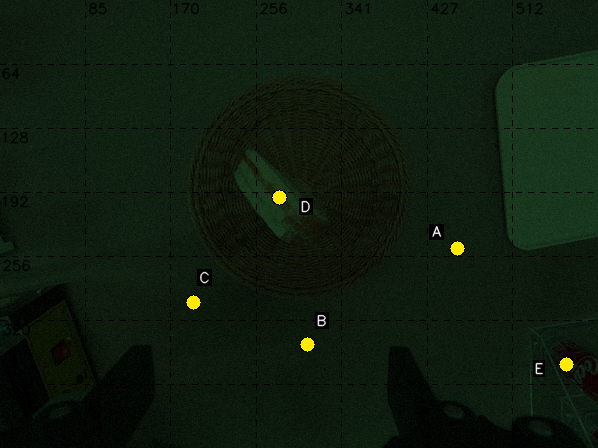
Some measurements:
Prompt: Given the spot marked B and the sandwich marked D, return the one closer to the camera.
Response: the sandwich marked D

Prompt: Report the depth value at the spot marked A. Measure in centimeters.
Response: around 60.0 centimeters

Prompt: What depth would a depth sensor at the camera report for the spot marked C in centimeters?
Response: around 61.8 centimeters

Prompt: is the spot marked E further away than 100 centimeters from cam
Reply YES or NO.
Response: NO

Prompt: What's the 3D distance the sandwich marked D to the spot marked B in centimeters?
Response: around 27.6 centimeters

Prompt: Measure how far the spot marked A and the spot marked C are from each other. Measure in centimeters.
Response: around 41.1 centimeters

